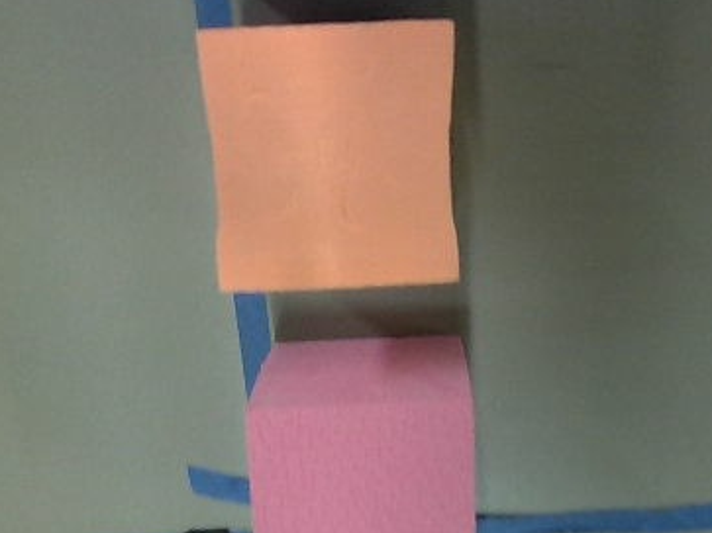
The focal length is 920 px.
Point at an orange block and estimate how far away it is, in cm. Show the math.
Pixel: (330, 112)
Endpoints: (324, 24), (336, 286)
Span in the image = sqrt((336 - 324)**2 + (286 - 24)**2) = 262 px
Real span ~ 6.0 cm
Depth = focal length * real span / span in the image = 920 * 6.0 / 262 = 21.1 cm
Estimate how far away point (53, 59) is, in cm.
26.2
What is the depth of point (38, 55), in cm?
26.2
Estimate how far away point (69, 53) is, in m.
0.262
